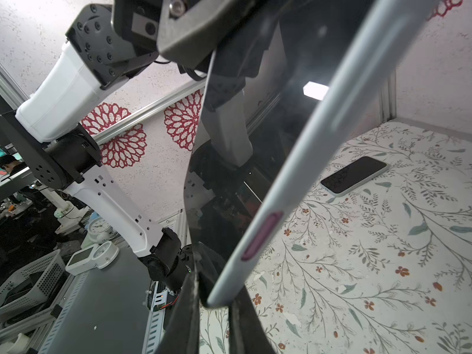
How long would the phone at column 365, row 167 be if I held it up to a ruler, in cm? 15.0
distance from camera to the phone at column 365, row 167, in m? 0.517
